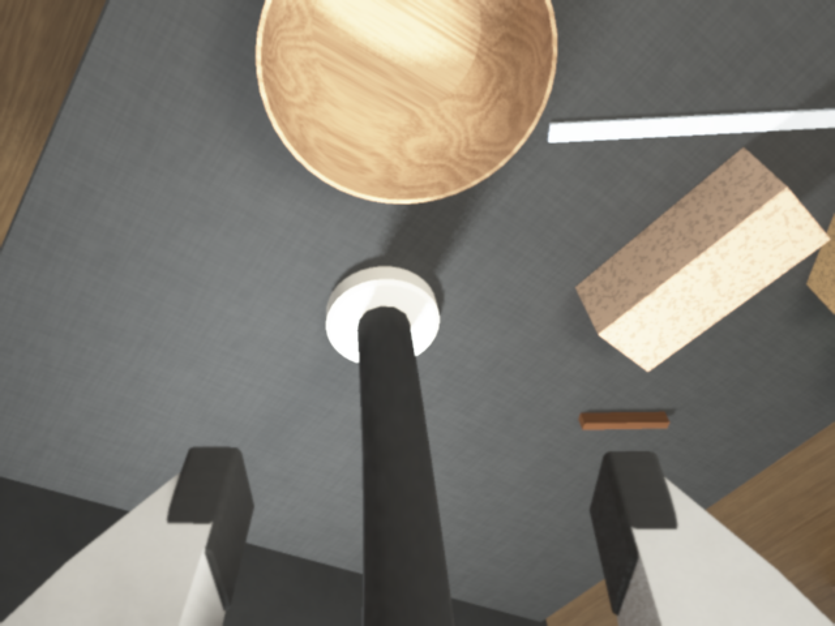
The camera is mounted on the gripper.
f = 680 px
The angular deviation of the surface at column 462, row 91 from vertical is 46 degrees.
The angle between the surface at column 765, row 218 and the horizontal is 0 degrees.
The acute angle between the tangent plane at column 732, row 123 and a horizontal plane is 2 degrees.
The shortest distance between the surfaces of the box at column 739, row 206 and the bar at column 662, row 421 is 11.4 centimeters.
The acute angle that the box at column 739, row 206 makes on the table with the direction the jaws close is 48 degrees.
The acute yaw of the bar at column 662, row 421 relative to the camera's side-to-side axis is 6 degrees.
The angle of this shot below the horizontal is 50 degrees.
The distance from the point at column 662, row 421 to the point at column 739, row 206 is 26.7 centimeters.
